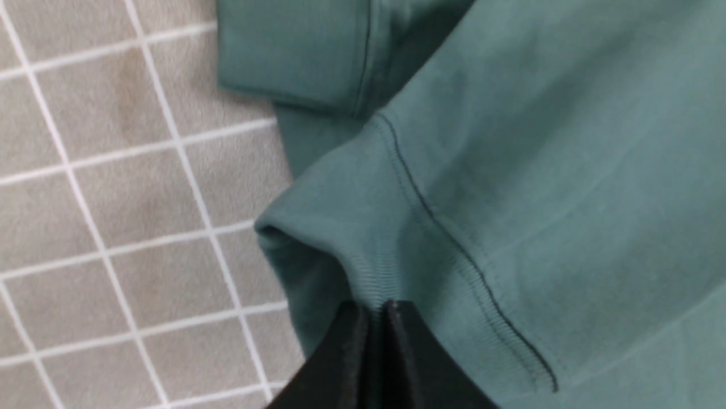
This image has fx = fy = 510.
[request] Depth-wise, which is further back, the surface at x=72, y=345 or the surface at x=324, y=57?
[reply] the surface at x=72, y=345
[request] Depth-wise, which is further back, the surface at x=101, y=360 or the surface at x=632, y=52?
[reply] the surface at x=101, y=360
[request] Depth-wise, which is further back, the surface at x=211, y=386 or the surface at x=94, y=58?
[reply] the surface at x=211, y=386
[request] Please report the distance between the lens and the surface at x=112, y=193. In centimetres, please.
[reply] about 20.8 centimetres
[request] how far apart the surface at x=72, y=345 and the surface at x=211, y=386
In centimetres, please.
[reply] about 6.3 centimetres
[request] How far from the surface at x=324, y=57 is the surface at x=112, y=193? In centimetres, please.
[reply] about 10.2 centimetres
